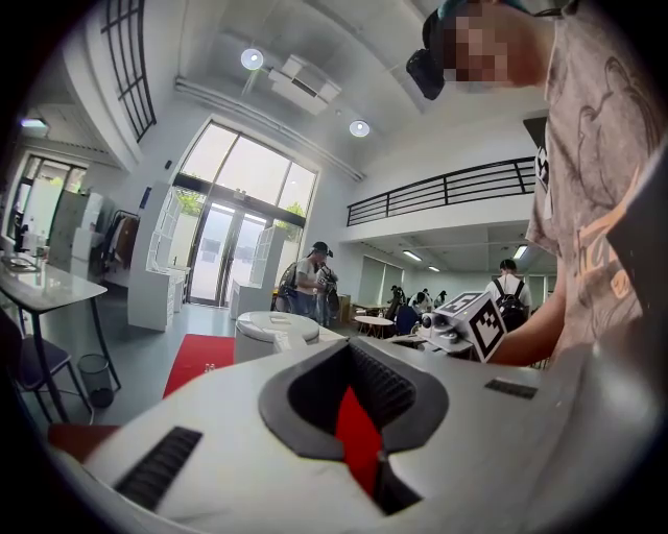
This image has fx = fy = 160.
Q: depth from camera for the point at [316, 167]
In cm, please. Leave out the unit.
A: 424
Q: whats closer to the camera the point at [462, 227] or the point at [344, 268]
A: point at [462, 227]
Q: Let me know the depth of the point at [262, 274]. In cm, please. Leave out the unit.
A: 259
Q: i need the depth for the point at [295, 224]
In cm, please. Leave out the unit.
A: 409
Q: Camera-to-point at [277, 158] range, in cm? Leave out the unit.
A: 370
Q: How far away from the viewer does the point at [430, 247] sit, in cm? Leave out the unit.
A: 399
Q: From the point at [344, 268], how far is the point at [430, 247], in cm? Leave out the unit.
A: 261
